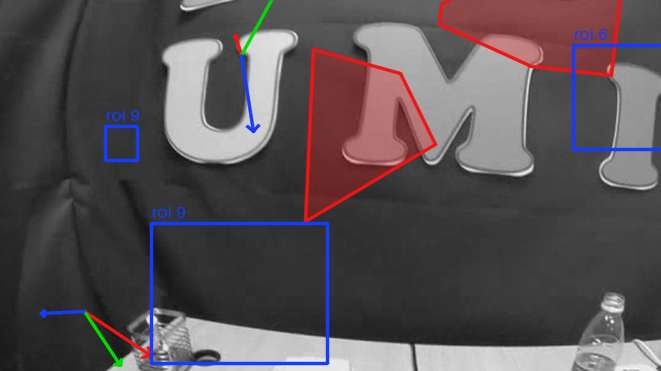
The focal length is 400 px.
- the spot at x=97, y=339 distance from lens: 76.4 centimetres
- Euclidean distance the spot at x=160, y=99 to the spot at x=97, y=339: 67.1 centimetres
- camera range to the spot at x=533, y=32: 71.8 centimetres
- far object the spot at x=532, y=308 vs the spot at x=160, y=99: The spot at x=160, y=99
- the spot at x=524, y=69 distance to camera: 72.5 centimetres
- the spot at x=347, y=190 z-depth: 80.7 centimetres
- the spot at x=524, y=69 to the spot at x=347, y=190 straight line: 48.0 centimetres
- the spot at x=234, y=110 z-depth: 83.6 centimetres
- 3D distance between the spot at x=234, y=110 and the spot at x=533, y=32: 68.5 centimetres
